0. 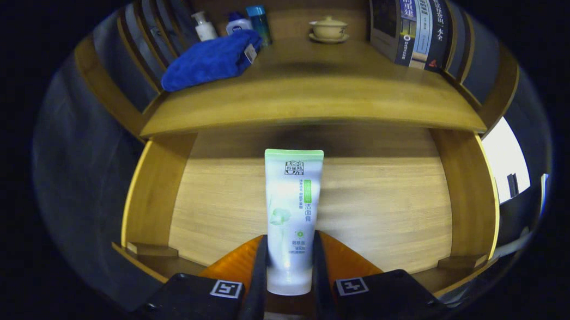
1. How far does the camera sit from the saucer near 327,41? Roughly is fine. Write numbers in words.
Thirty-one centimetres.
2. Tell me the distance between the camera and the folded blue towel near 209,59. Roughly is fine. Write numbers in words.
Twenty-four centimetres.
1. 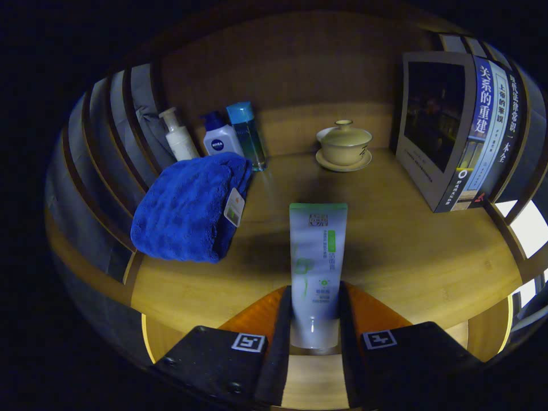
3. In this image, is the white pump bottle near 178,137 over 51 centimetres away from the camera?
No.
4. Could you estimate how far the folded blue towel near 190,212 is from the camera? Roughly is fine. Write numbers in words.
Twenty-one centimetres.
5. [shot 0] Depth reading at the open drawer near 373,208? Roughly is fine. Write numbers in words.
Twenty-two centimetres.
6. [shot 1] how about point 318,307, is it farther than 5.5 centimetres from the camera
Yes.
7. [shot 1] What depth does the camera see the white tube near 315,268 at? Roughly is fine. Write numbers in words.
Twelve centimetres.
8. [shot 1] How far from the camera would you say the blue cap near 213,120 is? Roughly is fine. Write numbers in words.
Twenty-nine centimetres.
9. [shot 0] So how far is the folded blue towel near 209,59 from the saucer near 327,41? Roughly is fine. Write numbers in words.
Twenty-six centimetres.
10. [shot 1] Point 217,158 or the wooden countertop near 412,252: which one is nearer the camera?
The wooden countertop near 412,252.
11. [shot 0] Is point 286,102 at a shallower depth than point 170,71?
Yes.
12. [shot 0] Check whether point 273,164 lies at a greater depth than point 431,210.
No.
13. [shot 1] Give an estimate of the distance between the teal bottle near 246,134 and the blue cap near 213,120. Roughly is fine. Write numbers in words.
Seven centimetres.
